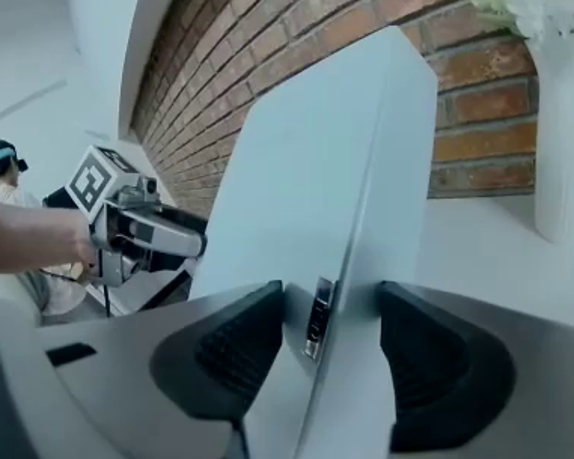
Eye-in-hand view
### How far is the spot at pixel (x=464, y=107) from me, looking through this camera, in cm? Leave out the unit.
23.3

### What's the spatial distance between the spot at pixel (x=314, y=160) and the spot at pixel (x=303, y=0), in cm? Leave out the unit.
39.1

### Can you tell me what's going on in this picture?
A gripper's two dark fingers are around the edge of a pale, boxy object on a white surface by a brick wall, while a person on the left holds another gripper carrying black-and-white square markers.

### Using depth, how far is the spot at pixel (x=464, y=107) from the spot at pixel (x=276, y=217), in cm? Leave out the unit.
32.3

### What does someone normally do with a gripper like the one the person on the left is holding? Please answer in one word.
Grasping

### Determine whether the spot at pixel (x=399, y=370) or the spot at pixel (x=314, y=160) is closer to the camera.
spot at pixel (x=399, y=370)

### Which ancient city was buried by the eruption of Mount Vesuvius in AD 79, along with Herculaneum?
Pompeii was buried by that eruption.

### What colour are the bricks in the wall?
The bricks are reddish-brown.

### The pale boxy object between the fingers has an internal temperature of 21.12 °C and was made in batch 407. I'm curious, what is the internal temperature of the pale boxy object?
Its internal temperature is 21.12 °C.

